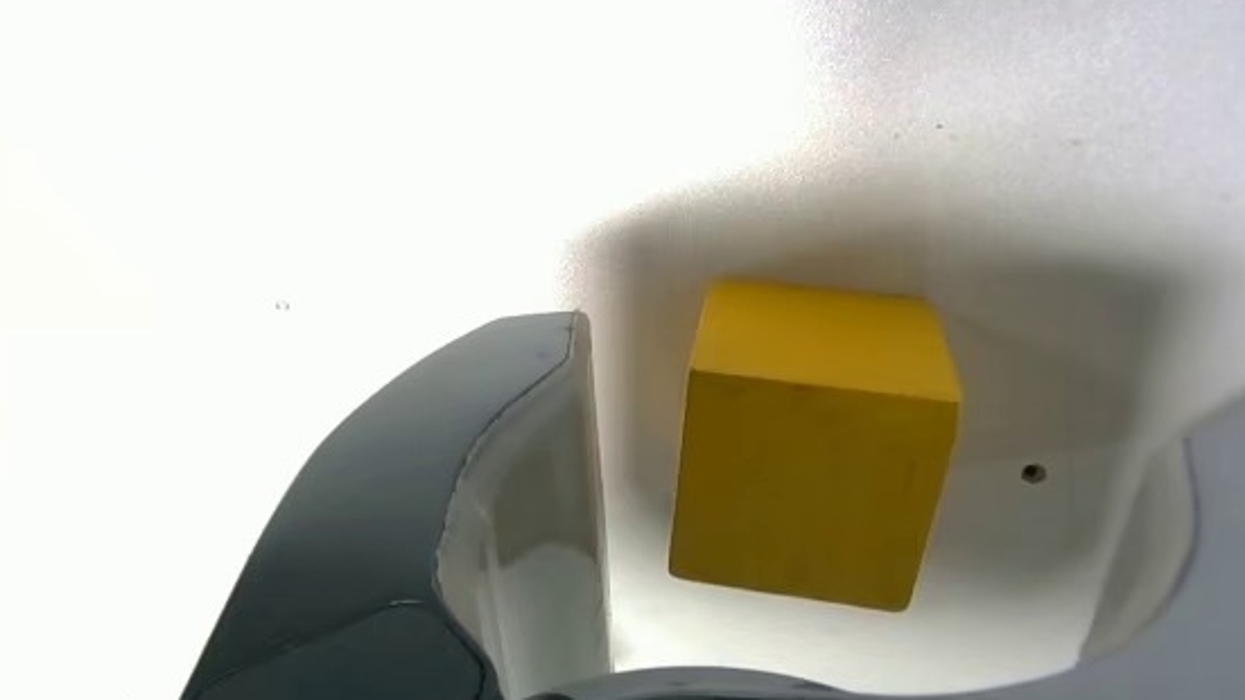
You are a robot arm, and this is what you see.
Tell me if the yellow cube would slide into a 1 inch opening without touching the sides. True or false? false
